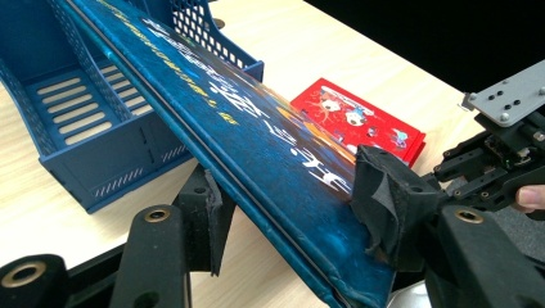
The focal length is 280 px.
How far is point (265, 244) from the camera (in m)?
0.304
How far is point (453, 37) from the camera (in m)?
1.037
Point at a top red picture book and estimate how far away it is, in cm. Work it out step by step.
Position in the image: (355, 121)
Opposite edges: (300, 94), (416, 157)
Apparent size = sqrt((416 - 300)^2 + (157 - 94)^2) = 132 px
Actual size ≈ 17.8 cm
Distance from the camera = focal length * actual size / apparent size = 280 * 17.8 / 132 = 37.8 cm
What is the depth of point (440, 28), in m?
1.056
